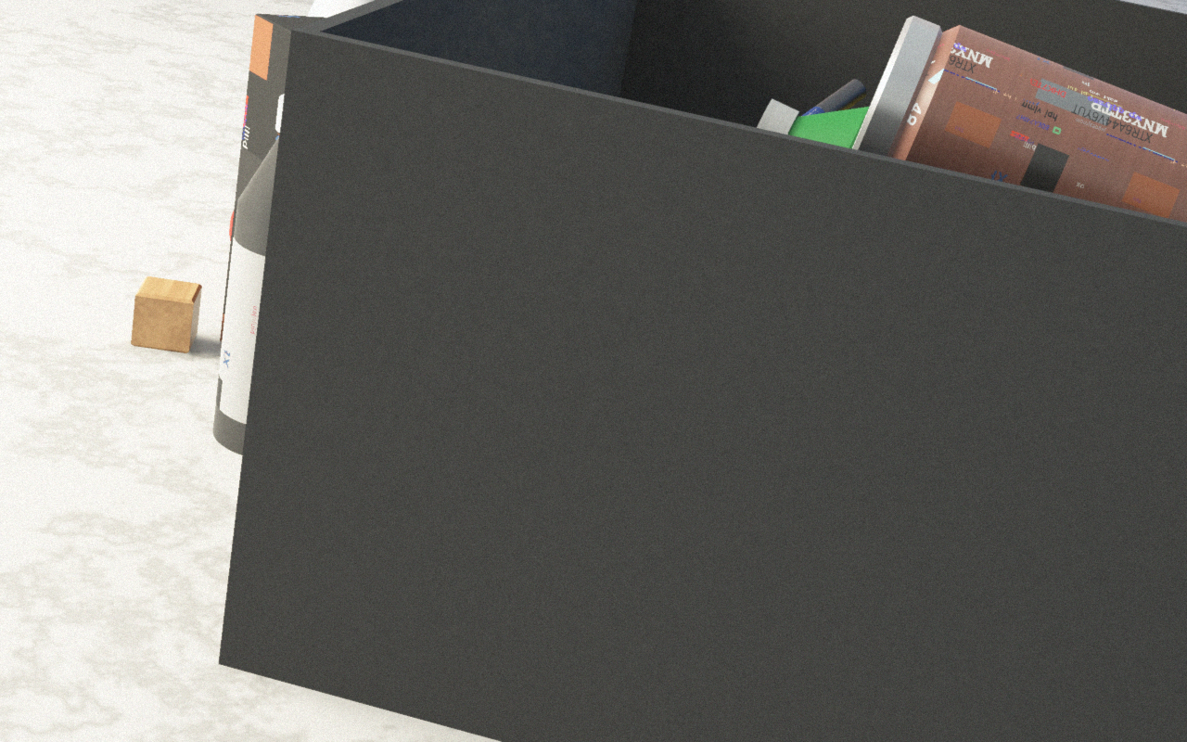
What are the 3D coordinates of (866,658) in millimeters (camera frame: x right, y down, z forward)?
(86, 90, 548)

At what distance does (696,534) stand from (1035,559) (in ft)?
0.338

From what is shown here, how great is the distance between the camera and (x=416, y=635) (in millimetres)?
579

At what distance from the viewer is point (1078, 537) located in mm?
521

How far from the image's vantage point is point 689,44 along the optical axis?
109.4 centimetres

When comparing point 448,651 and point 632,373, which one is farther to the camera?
point 448,651

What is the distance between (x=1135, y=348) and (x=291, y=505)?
0.884ft

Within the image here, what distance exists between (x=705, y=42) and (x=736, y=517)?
605 millimetres

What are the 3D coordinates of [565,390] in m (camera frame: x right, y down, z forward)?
(-0.009, 0.006, 0.541)

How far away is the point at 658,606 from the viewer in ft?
1.828

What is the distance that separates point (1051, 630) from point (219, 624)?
288 millimetres

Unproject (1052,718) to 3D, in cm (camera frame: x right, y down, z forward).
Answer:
(14.2, 10.8, 54.1)

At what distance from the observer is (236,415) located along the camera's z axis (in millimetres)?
752

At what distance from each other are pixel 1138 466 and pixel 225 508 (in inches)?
14.44

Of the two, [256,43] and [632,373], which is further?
[256,43]

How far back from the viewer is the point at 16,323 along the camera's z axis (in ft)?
2.789

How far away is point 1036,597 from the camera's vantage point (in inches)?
20.87

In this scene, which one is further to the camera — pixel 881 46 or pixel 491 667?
pixel 881 46

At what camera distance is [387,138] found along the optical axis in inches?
20.74

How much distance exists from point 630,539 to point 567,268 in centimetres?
9.0

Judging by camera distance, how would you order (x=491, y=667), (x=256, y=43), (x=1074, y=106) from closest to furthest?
(x=491, y=667)
(x=1074, y=106)
(x=256, y=43)

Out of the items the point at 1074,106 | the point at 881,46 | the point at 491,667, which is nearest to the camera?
the point at 491,667

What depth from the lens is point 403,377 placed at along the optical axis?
0.550 m
